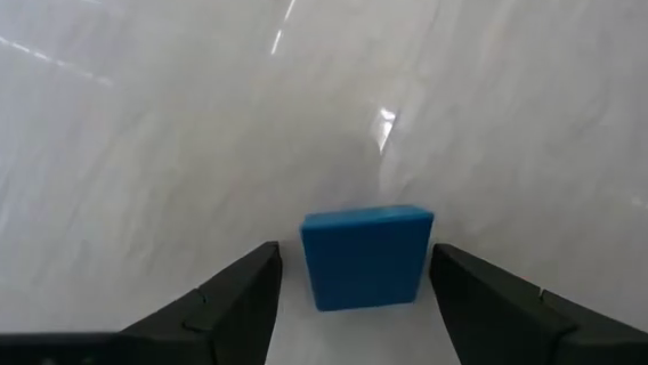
What's the z-distance of pixel x=235, y=302 from the camera?
Answer: The camera is 0.068 m from pixel x=235, y=302.
Tell me how far into the scene the blue cube at x=367, y=258 sits, measured from the camera.
Answer: 0.083 m.
please estimate depth for pixel x=373, y=40
Answer: The camera is 0.101 m from pixel x=373, y=40.
What's the depth of pixel x=412, y=121 in this frame?
Answer: 0.101 m.
Estimate the distance between the camera and pixel x=380, y=188.
Answer: Close to 0.102 m.
how far apart pixel x=380, y=188 and the blue cube at x=367, y=258
Answer: About 0.025 m.
What's the distance from my viewpoint to pixel x=89, y=46?
Answer: 0.100 m.
